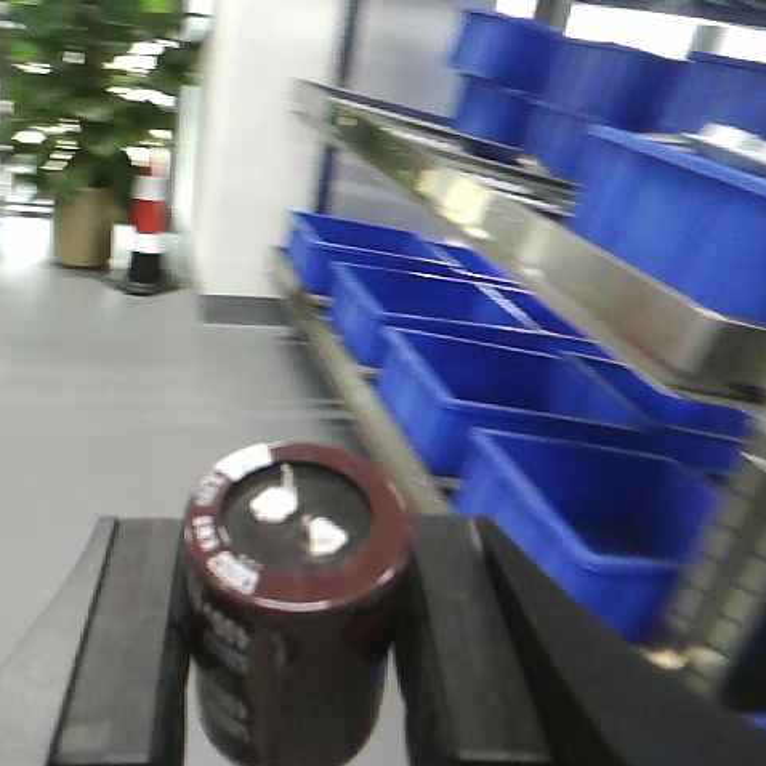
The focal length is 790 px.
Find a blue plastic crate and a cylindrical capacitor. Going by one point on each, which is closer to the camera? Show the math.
Blue plastic crate: pixel (313, 252), depth ≈ 214.9 cm
Cylindrical capacitor: pixel (295, 529), depth ≈ 11.2 cm
Comparison: 11.2 < 214.9
Answer: cylindrical capacitor
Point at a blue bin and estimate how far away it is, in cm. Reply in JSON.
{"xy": [515, 391], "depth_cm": 179.2}
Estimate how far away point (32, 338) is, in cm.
244.8
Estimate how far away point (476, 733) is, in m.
0.088
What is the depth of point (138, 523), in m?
0.123
